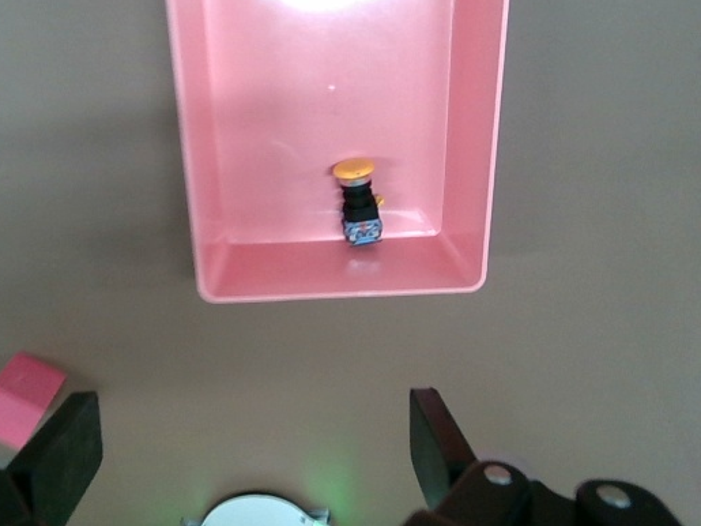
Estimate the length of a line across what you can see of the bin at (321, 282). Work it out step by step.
True size ~ 24.5 cm
Edge pixels: (176, 89), (501, 89)
Size in the image = 501 - 176 = 325 px
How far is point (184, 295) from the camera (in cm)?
55.8
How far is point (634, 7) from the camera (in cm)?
46.3
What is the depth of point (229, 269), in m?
0.49
